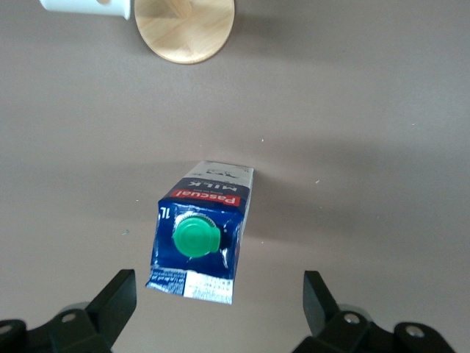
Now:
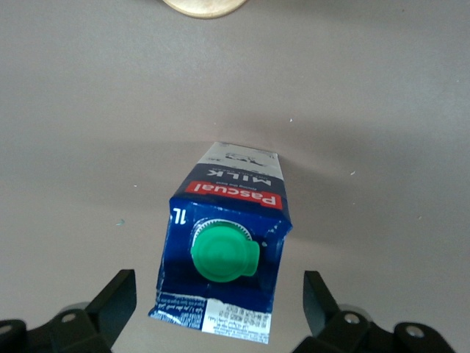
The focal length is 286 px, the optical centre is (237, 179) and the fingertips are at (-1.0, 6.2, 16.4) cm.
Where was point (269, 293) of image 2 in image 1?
[230, 265]
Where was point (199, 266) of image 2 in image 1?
[179, 247]
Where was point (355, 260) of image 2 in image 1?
[326, 256]
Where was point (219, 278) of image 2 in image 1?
[193, 255]
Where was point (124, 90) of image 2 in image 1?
[126, 122]
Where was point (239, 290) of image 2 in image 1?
[208, 263]
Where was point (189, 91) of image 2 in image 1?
[178, 121]
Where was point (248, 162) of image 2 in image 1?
[224, 175]
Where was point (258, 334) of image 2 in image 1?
[223, 297]
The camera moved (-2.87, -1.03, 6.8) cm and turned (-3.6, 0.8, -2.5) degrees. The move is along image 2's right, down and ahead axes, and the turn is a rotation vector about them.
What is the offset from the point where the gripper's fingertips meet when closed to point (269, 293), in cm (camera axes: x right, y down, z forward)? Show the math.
In image 1: (230, 265)
Lens distortion: small
Corrected for the turn = (230, 265) rotated by (3.6, -0.8, 2.5) degrees = (223, 245)
Parallax in y = 245 - 293 = -48 px
Pixels from centre = 245 - 179 = 66 px
Depth = (focal length * move down - pixels from centre * move ahead) / parallax = (286 * (-1.03) - 66 * 6.8) / (-48) = (-294.58 - 448.8) / (-48) = -743.38 / (-48) = 15.5 cm
Right of the camera = (x - centre x) * depth / focal length = (269 - 237) * 15.5 / 286 = 1.7 cm
Down from the camera = (y - centre y) * depth / focal length = (293 - 179) * 15.5 / 286 = 6.2 cm
Offset = (right, down, depth) - fingertips = (1.7, 6.2, 15.5) - (-1.0, 6.2, 16.4) = (2.7, 0.0, -0.9) cm
Would closing now pinch that exact spot? maybe
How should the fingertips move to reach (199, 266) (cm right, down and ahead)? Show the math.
In image 1: (179, 247)
Lens distortion: small
Corrected for the turn = (179, 247) rotated by (3.6, -0.8, 2.5) degrees = (173, 226)
Parallax in y = 226 - 266 = -40 px
Pixels from centre = 226 - 179 = 47 px
Depth = (focal length * move down - pixels from centre * move ahead) / parallax = (286 * (-1.03) - 47 * 6.8) / (-40) = (-294.58 - 319.6) / (-40) = -614.18 / (-40) = 15.4 cm
Right of the camera = (x - centre x) * depth / focal length = (199 - 237) * 15.4 / 286 = -2.0 cm
Down from the camera = (y - centre y) * depth / focal length = (266 - 179) * 15.4 / 286 = 4.7 cm
Offset = (right, down, depth) - fingertips = (-2.0, 4.7, 15.4) - (-1.0, 6.2, 16.4) = (-1.0, -1.5, -1.0) cm
Would closing now pinch that exact spot? maybe
